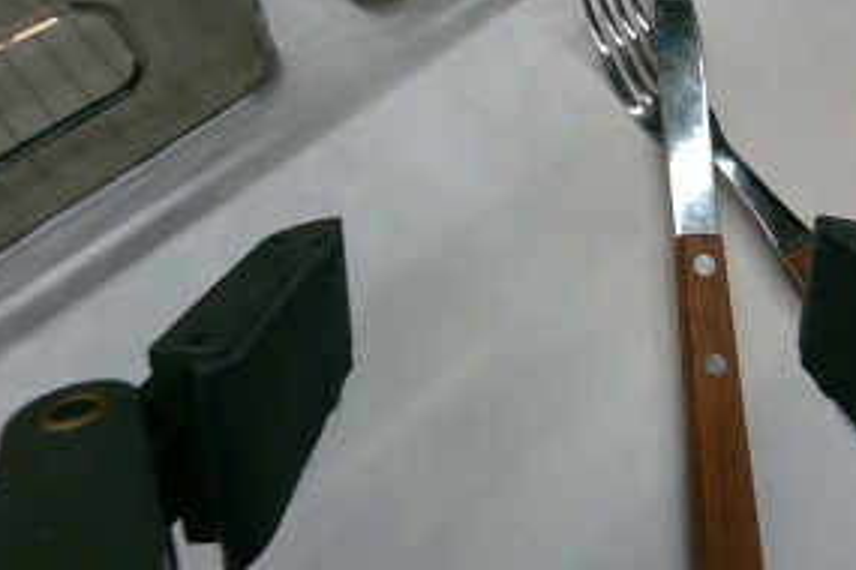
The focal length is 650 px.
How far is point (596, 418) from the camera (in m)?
0.175
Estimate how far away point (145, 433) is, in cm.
6.0
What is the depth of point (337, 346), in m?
0.091
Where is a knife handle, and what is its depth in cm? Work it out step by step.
Pixel: (725, 526)
Edges: (684, 404), (741, 400)
Size in pixels = √((741 - 684)² + (404 - 400)²) = 57 px
True size ≈ 1.5 cm
Depth = focal length × true size / size in pixels = 650 × 1.5 / 57 = 17.1 cm
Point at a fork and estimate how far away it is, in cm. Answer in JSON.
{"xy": [620, 25], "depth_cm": 22.1}
